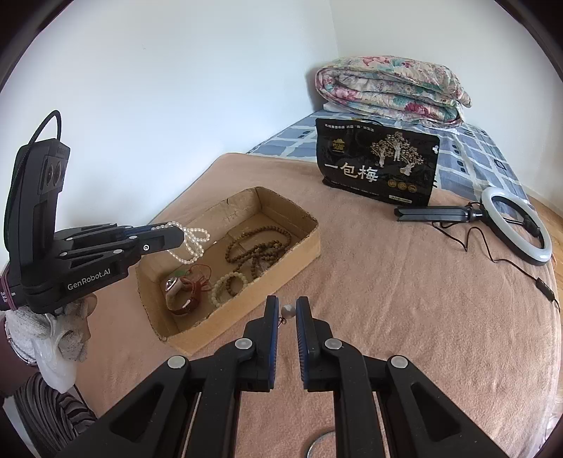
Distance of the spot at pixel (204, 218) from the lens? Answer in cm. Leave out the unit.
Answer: 35.7
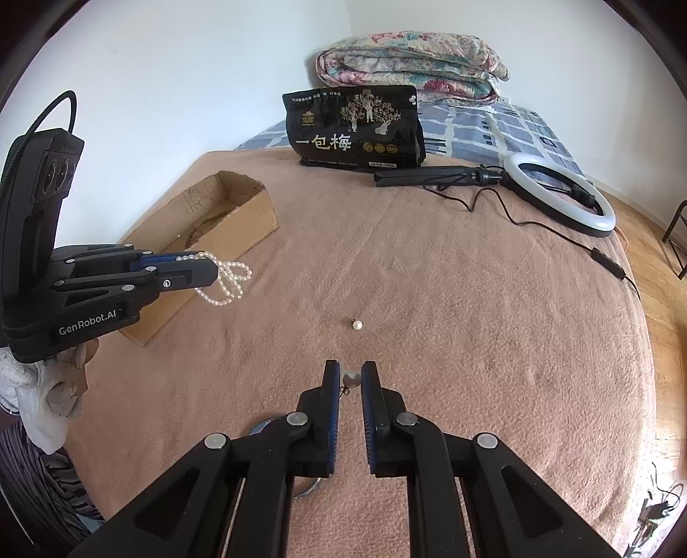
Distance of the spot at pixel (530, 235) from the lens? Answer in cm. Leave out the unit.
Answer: 28.8
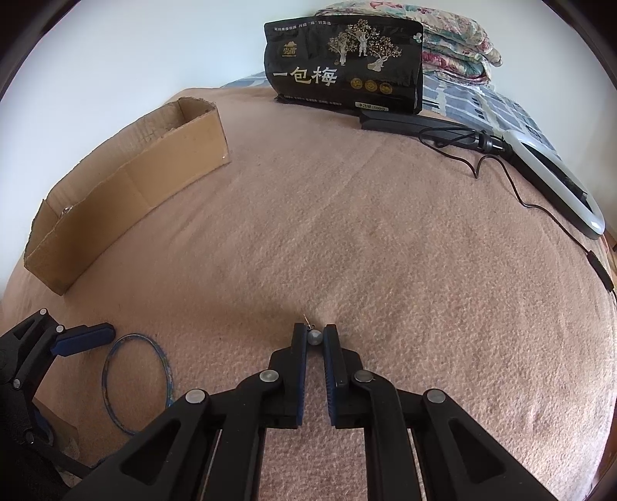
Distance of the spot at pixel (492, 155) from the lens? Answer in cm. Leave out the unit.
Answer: 23.0
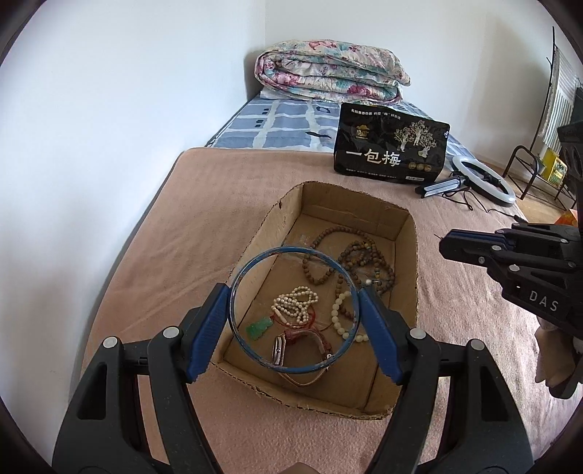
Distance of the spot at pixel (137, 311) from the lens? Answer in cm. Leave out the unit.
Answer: 21.9
